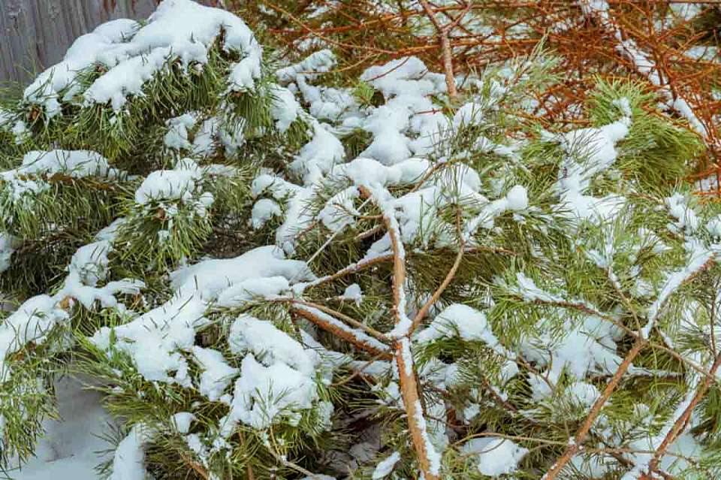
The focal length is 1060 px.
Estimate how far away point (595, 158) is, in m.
2.37
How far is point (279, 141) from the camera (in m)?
2.65
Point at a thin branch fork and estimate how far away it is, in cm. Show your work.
Location: (340, 332)
Endpoints: (293, 308), (390, 357)
Apparent size = √((390 − 293)² + (357 − 308)²) = 109 px
Physical size ≈ 22.0 cm
Depth = focal length × physical size / apparent size = 1060 × 22.0 / 109 = 213.9 cm
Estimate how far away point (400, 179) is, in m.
2.35
